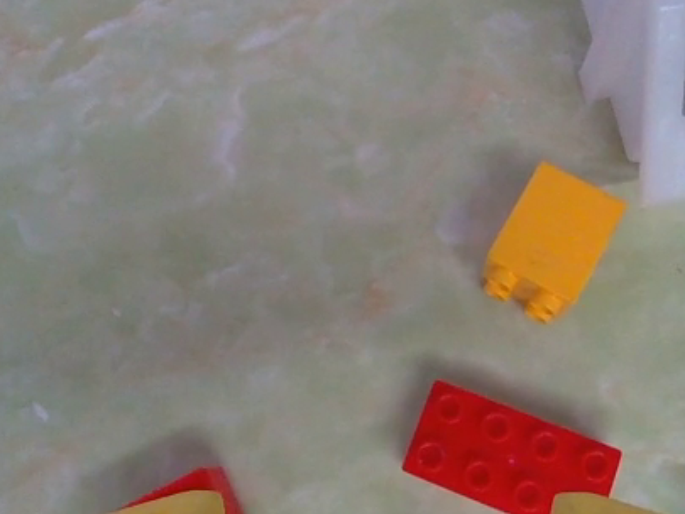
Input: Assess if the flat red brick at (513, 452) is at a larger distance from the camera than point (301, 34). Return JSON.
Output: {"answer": false}
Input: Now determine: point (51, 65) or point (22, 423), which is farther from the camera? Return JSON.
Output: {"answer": "point (51, 65)"}
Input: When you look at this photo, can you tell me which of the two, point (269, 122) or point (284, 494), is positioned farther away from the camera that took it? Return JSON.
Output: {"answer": "point (269, 122)"}
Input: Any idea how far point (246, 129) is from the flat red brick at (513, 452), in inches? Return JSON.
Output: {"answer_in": 6.3}
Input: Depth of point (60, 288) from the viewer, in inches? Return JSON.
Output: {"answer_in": 10.4}
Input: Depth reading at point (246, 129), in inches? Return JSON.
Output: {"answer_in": 10.7}
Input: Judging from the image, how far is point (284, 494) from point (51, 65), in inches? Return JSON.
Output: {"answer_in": 8.1}
